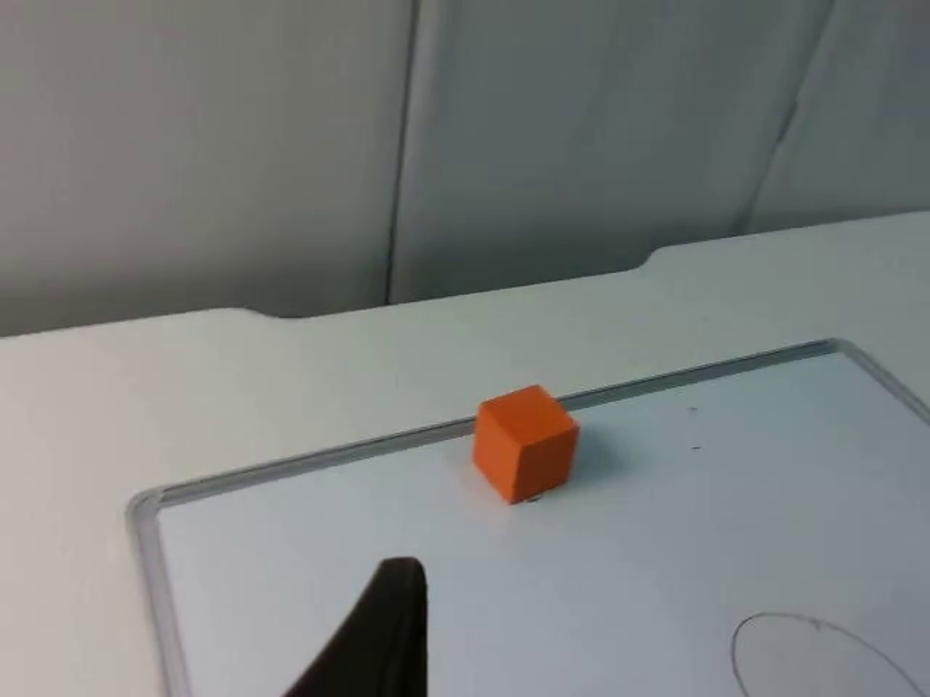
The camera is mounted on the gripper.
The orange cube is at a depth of 55 cm.
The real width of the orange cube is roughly 7 cm.
